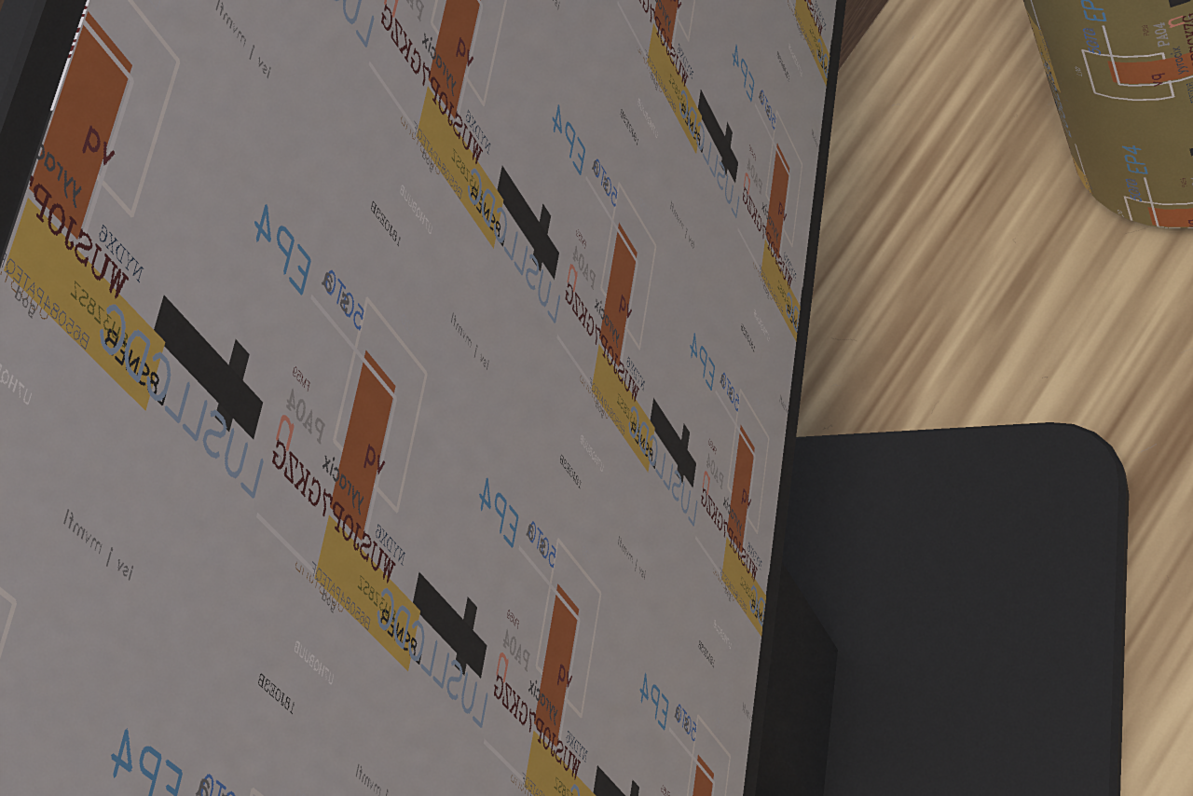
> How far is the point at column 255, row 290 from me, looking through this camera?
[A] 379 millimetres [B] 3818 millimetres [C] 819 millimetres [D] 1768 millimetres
[A]
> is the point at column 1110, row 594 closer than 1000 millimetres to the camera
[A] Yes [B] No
[A]
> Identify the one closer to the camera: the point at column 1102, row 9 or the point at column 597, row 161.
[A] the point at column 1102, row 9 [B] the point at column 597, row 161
[B]
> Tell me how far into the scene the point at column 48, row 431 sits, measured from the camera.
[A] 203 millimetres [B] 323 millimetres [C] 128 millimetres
[B]
